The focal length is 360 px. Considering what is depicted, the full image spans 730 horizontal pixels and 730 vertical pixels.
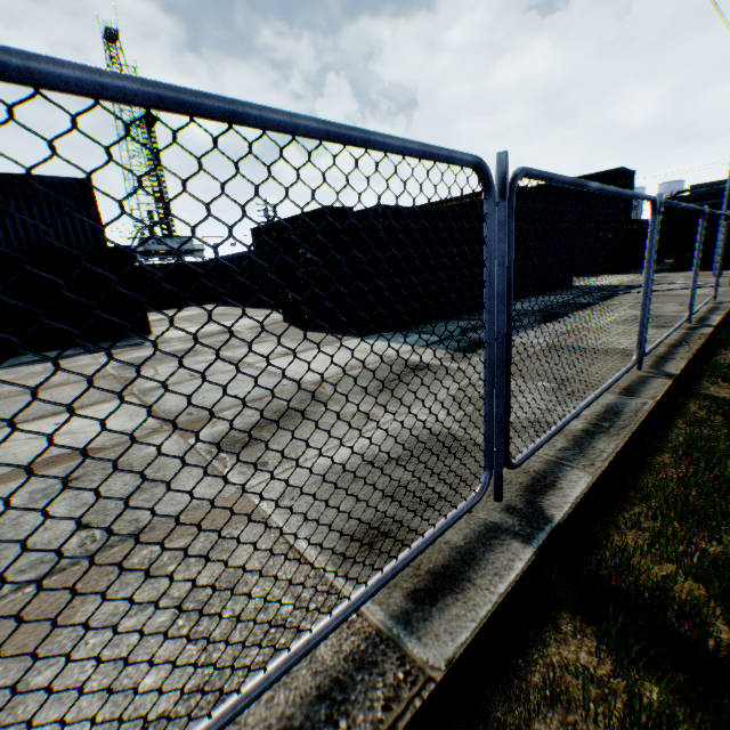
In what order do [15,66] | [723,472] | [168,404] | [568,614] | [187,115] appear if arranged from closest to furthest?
[15,66]
[187,115]
[568,614]
[723,472]
[168,404]

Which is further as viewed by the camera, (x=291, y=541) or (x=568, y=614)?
(x=291, y=541)

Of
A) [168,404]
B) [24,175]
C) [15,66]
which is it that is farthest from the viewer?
[24,175]

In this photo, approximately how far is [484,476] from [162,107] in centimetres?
244

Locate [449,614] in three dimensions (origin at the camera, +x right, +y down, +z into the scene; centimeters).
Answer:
(42, 123, 180)

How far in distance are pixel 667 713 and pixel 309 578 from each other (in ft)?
5.34

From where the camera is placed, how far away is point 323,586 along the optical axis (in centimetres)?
202

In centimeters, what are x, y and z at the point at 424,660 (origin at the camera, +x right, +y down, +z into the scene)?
(26, 130, 160)

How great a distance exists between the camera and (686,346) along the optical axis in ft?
19.3

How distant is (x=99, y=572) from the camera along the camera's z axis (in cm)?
226

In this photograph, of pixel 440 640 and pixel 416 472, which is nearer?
pixel 440 640

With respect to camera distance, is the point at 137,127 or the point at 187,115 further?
the point at 137,127

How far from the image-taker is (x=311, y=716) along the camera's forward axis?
1.43 metres

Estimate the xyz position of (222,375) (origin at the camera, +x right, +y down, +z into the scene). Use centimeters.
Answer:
(-254, 19, 654)

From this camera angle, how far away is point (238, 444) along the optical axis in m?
3.82

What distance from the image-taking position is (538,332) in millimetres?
7777

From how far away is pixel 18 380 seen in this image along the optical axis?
7.57 meters

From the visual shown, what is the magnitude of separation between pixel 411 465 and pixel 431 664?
5.29 feet

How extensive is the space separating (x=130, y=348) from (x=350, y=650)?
35.8 feet

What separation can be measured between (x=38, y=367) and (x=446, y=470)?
33.5ft

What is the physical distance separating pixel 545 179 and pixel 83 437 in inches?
211

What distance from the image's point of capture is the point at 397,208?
8859 millimetres

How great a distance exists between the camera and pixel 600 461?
2.96 meters
